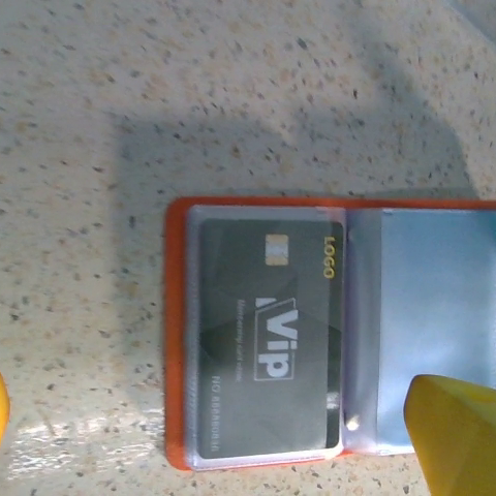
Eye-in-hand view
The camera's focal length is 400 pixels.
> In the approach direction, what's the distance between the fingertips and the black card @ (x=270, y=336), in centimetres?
around 4.8 cm
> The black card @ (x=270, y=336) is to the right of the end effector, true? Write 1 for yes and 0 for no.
1
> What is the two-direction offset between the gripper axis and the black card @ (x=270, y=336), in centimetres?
2.3 cm to the right, 2.2 cm down
